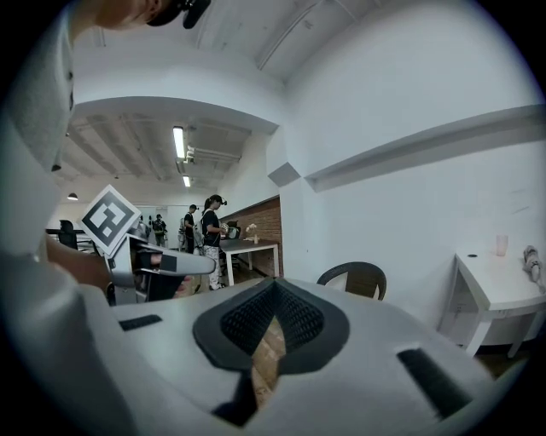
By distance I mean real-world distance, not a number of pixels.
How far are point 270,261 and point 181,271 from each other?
2.09 m

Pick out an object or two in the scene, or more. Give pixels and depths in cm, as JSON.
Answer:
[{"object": "chair", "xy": [354, 280], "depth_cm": 85.9}]

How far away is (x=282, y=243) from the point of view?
1.50 meters

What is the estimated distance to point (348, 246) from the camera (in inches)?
39.24

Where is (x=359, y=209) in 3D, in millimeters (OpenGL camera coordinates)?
(686, 36, -923)

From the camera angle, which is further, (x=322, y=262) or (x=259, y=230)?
(x=259, y=230)

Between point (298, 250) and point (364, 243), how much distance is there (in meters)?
0.63

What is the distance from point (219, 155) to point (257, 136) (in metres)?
1.20

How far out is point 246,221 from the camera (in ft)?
10.07

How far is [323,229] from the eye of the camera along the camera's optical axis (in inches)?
48.24

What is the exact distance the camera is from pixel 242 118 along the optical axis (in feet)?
3.77

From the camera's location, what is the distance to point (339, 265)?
3.313 ft

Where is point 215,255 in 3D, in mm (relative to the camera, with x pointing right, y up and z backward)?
(-876, -620, -1768)

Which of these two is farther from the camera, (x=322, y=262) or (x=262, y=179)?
(x=262, y=179)

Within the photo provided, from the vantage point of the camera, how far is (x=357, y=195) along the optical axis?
3.074 ft

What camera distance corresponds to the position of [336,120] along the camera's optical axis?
0.88 metres

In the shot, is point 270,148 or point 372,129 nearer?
point 372,129

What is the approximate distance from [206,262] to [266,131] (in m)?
1.62
